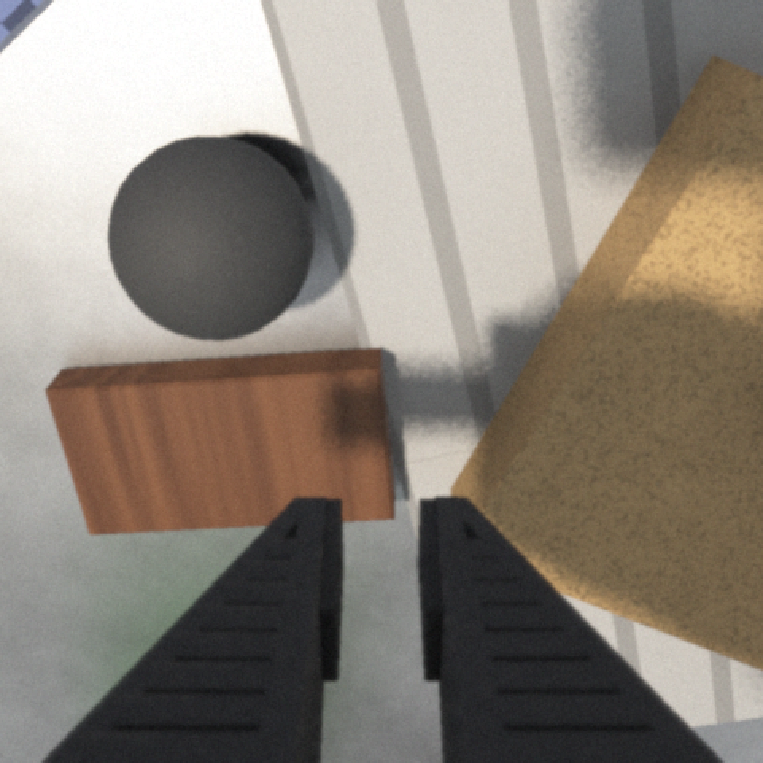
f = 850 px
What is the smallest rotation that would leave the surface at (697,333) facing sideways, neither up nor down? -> 90°
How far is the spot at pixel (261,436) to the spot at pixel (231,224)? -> 6.3 cm
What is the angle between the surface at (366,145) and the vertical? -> 90°
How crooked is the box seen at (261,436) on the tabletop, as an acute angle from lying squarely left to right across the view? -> 5°
